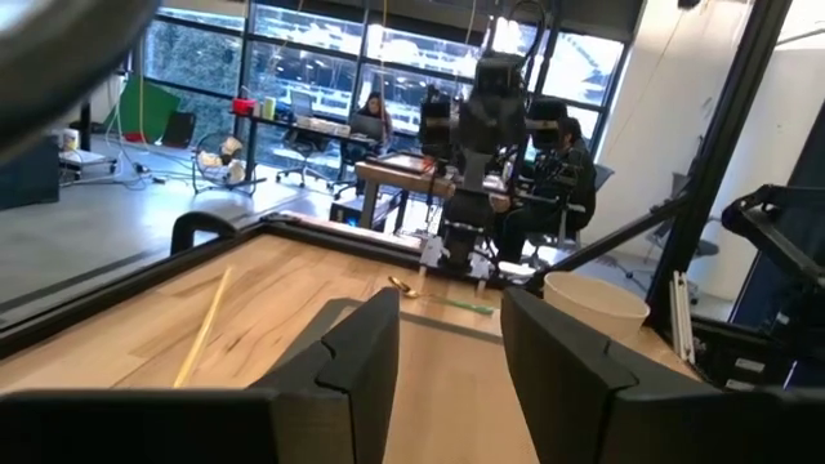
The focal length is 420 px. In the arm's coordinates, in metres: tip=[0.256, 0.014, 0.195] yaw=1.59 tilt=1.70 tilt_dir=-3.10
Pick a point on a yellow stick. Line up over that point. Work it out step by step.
Yellow stick: at (196, 349)
Where the gripper would land: below the picture
Error right in the picture: about -0.203 m
Error up in the picture: about 0.280 m
Picture right, in the arm's axes = (cos(yaw), sin(yaw)) = (cos(1.59), sin(1.59)) = (-0.019, 1.000)
Picture up, in the arm's axes = (-sin(yaw), cos(yaw)) = (-1.000, -0.019)
Move = error right * picture right + error up * picture up = -0.203 * (-0.019, 1.000) + 0.280 * (-1.000, -0.019) = (-0.276, -0.208) m
Target = tip + move = (0.256, 0.014) + (-0.276, -0.208) = (-0.020, -0.194) m
Length of the move = sqrt((-0.276)^2 + (-0.208)^2) = 0.346 m
Lined up before the move (within 0.02 m)? 0.346 >= 0.02, so no
